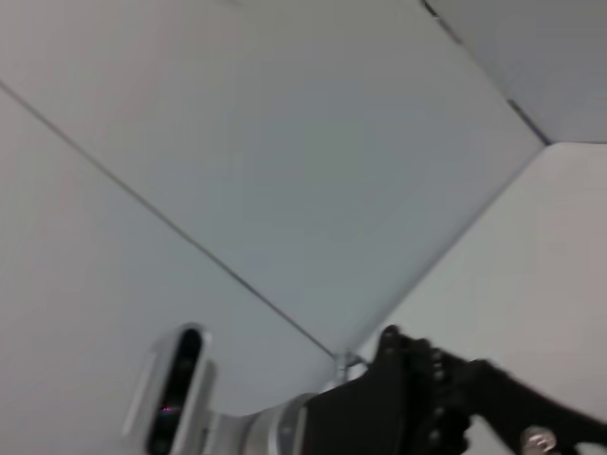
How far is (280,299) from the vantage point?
0.75m

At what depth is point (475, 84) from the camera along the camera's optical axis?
0.76 m

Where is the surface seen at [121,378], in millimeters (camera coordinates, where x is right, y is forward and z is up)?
(-234, 719, -187)

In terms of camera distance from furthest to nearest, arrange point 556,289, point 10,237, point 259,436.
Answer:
1. point 10,237
2. point 556,289
3. point 259,436

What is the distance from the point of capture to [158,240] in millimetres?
699

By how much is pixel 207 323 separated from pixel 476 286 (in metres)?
0.34

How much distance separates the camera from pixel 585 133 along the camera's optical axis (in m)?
0.72

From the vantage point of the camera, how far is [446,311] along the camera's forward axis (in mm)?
677

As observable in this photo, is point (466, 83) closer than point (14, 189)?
No

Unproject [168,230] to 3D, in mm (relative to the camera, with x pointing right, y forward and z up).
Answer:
(-172, 700, -3)

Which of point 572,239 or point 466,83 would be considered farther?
point 466,83

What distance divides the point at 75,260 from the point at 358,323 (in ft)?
1.21

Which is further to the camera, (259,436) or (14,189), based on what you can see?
(14,189)

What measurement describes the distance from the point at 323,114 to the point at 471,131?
0.678 ft

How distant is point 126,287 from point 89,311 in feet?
0.17

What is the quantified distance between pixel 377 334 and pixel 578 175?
31.5 centimetres

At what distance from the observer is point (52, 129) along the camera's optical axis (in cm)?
65.0

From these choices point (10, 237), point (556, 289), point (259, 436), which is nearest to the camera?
point (259, 436)

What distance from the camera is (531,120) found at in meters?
0.79

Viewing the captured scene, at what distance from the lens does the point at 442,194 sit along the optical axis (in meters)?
0.78

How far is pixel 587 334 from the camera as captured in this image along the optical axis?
50.1 cm

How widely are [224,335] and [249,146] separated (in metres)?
0.24

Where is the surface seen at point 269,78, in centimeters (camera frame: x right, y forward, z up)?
(-4.9, 69.6, 18.2)
